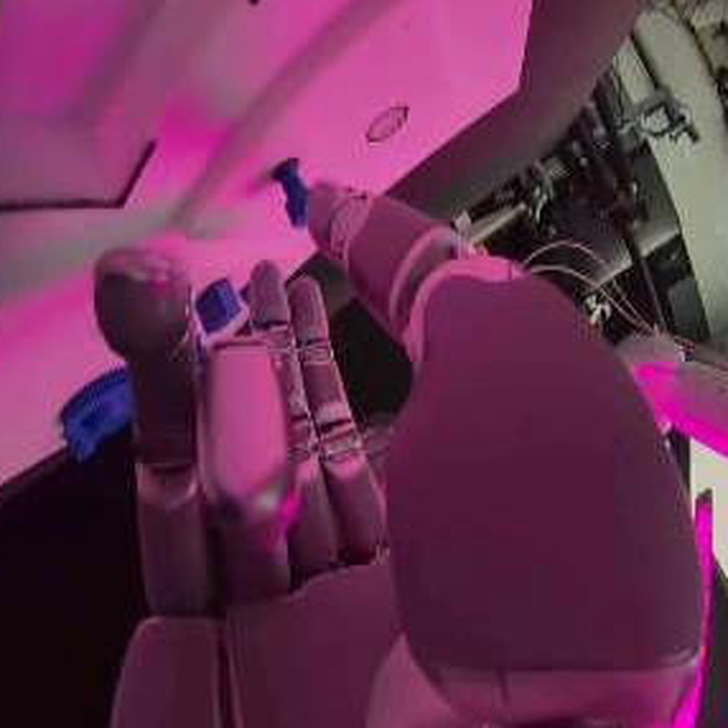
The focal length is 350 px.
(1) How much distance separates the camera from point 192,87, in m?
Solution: Looks like 0.070 meters.
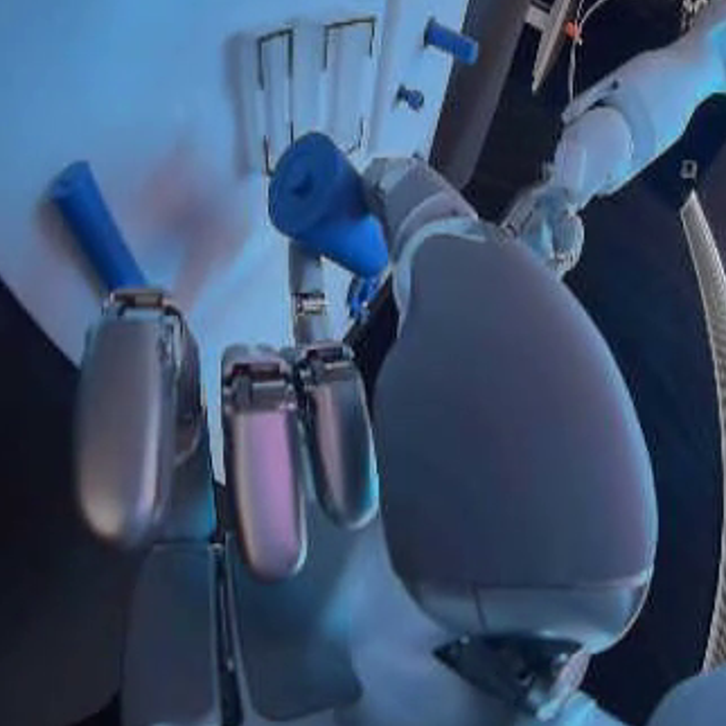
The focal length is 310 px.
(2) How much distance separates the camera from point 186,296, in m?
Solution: Looks like 0.140 meters.
